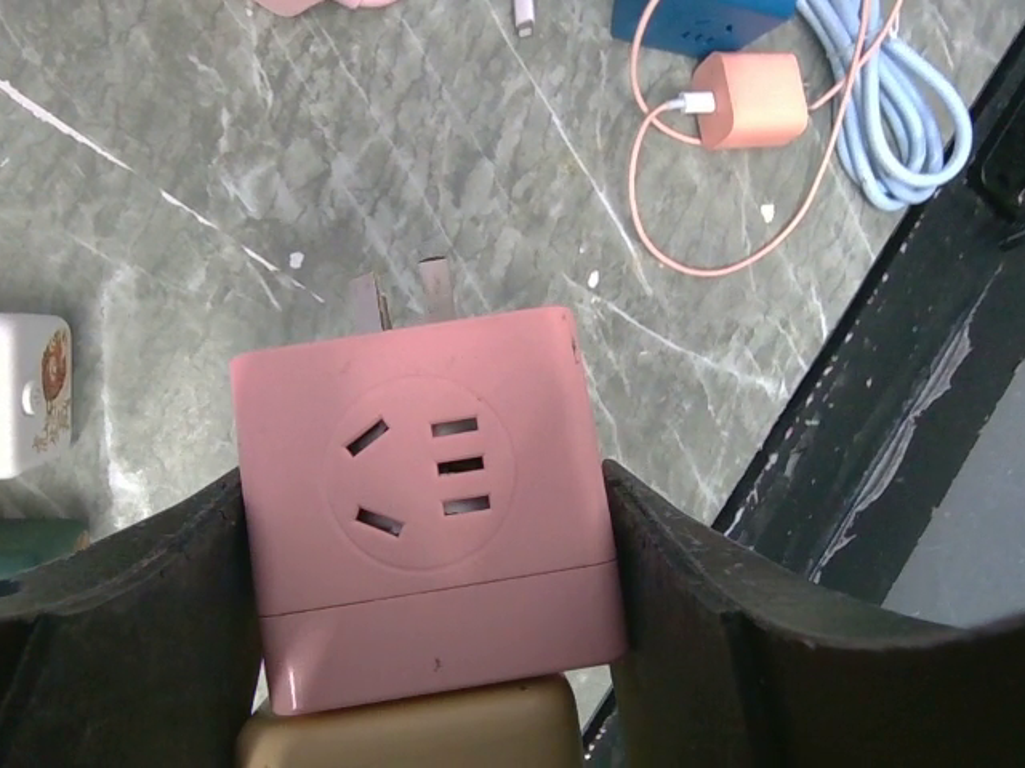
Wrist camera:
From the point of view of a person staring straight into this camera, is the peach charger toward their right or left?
left
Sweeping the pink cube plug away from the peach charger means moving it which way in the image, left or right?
left
